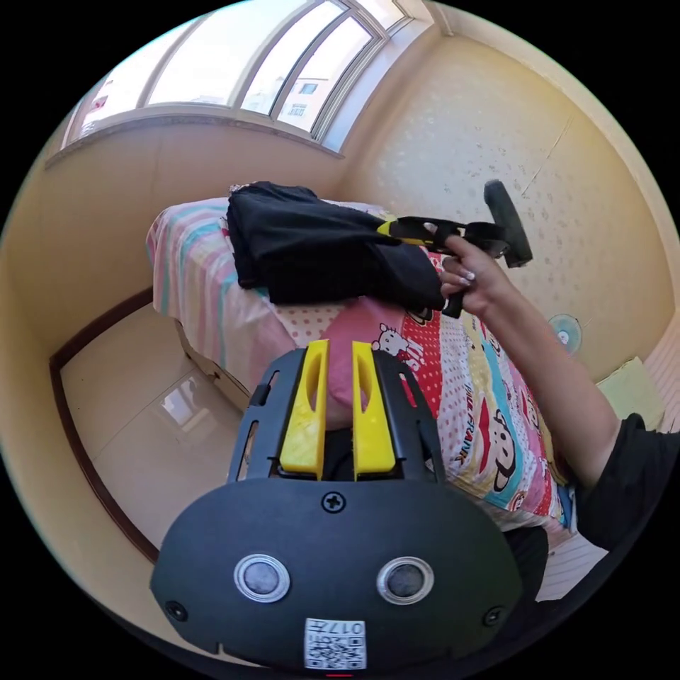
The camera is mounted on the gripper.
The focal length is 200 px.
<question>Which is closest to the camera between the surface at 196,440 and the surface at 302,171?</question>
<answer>The surface at 196,440</answer>
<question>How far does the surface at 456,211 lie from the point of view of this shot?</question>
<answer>Roughly 1413 millimeters</answer>
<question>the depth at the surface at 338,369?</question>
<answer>Roughly 332 millimeters</answer>
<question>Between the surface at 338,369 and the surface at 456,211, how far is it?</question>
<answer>Roughly 1989 millimeters</answer>
